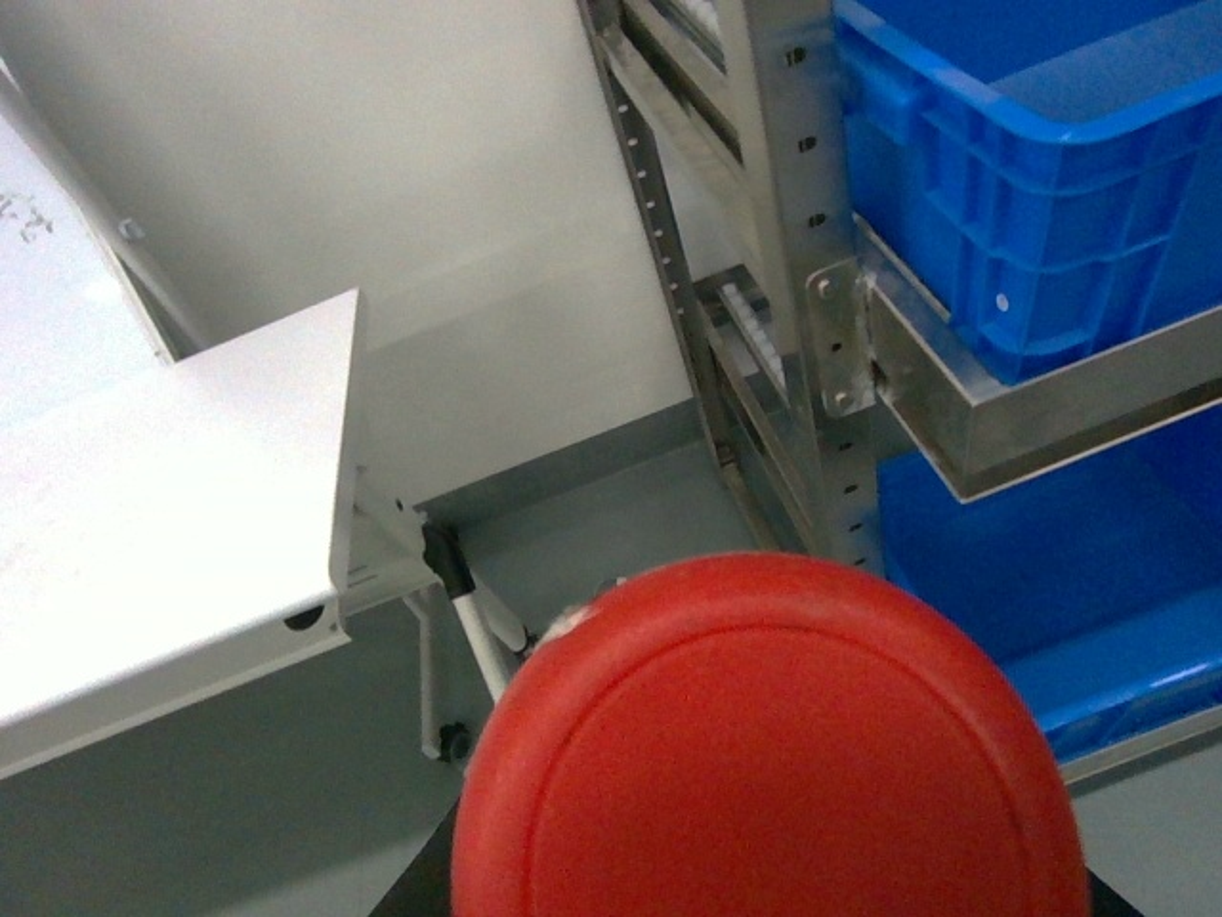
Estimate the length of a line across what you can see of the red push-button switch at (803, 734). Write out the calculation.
Physical size ≈ 5.3 cm
Edges: (484, 734), (1041, 734)
Size in the image = 1041 - 484 = 557 px
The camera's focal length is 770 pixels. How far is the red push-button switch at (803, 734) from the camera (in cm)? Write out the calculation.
Depth = focal length · physical size / size in the image = 770 · 5.3 / 557 = 7.3 cm
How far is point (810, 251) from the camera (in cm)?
49.1
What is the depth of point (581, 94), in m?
1.103
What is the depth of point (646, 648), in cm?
7.3
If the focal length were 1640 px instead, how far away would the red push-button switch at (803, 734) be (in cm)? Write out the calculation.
Depth = focal length · physical size / size in the image = 1640 · 5.3 / 557 = 15.6 cm
